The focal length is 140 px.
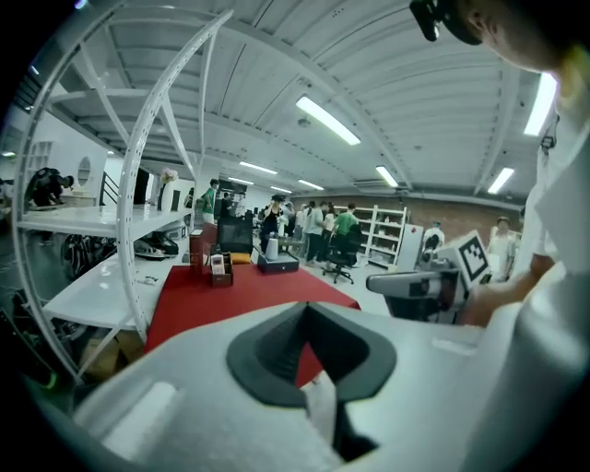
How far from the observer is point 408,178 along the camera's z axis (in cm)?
320.3

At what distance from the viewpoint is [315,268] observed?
3140mm

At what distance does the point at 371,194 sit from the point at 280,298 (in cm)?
511.7

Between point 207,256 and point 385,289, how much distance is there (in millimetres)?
2558

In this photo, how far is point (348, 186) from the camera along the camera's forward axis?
509.0cm

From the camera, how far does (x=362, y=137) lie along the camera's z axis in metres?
2.254

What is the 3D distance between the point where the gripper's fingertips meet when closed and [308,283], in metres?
0.704

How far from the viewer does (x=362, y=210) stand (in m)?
4.765

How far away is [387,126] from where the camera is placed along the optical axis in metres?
1.750

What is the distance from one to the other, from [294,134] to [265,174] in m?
2.548

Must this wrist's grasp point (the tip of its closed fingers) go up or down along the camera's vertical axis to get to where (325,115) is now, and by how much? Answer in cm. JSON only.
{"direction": "up", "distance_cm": 160.6}

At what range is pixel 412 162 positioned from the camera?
8.207 feet

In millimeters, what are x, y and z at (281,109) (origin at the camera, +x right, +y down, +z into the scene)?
(-342, -2101, 1870)

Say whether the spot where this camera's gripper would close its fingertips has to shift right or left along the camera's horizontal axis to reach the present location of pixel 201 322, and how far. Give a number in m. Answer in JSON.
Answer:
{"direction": "left", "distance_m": 0.321}

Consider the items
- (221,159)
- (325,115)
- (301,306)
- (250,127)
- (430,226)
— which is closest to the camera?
(301,306)

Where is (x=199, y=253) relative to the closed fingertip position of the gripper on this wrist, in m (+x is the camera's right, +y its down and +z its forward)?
(-0.461, 0.038, 0.422)

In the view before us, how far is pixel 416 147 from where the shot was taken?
1.970 meters

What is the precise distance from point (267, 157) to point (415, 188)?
475.9cm

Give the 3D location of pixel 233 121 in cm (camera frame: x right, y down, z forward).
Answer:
(-136.3, -225.1, 216.7)

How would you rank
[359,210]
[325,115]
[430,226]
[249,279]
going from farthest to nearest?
[359,210], [430,226], [325,115], [249,279]

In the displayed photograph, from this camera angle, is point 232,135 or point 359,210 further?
point 359,210

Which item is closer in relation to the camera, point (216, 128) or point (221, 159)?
point (216, 128)

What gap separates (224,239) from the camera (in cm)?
162.9

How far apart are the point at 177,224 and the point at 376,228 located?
16.477 feet

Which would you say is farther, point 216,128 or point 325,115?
point 216,128

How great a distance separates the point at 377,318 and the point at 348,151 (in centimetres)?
363.7

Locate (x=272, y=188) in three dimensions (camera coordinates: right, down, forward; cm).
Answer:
(-120.0, -183.9, 545.3)
